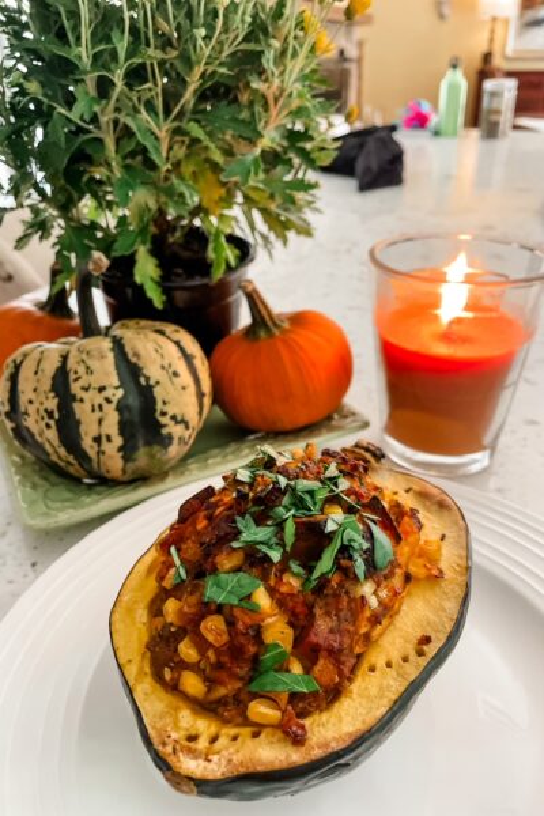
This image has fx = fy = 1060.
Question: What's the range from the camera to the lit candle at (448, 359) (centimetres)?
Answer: About 55 cm.

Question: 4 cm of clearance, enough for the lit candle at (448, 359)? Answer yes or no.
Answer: No.

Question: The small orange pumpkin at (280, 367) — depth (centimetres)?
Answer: About 58 cm.

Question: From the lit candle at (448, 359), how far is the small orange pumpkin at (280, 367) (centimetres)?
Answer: About 9 cm.

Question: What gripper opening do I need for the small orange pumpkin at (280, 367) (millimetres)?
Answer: About 85 mm.

